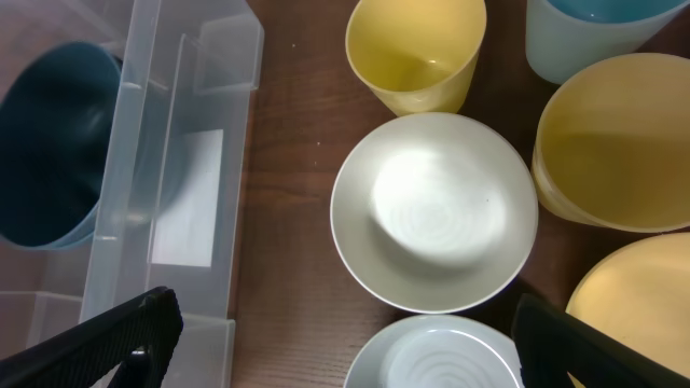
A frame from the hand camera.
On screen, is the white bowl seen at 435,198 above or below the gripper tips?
above
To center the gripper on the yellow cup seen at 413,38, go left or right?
right
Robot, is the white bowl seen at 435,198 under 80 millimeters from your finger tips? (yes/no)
no
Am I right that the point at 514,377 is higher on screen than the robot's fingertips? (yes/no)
no
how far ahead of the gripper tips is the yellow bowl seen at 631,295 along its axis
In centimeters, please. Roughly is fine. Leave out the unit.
9
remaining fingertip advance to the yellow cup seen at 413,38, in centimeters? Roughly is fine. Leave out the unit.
19
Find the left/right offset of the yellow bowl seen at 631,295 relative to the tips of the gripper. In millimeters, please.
right by 167
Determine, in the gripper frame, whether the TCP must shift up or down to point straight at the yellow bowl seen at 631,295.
down
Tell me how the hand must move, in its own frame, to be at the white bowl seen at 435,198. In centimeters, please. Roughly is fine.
right by 6, then down by 4, then forward by 15
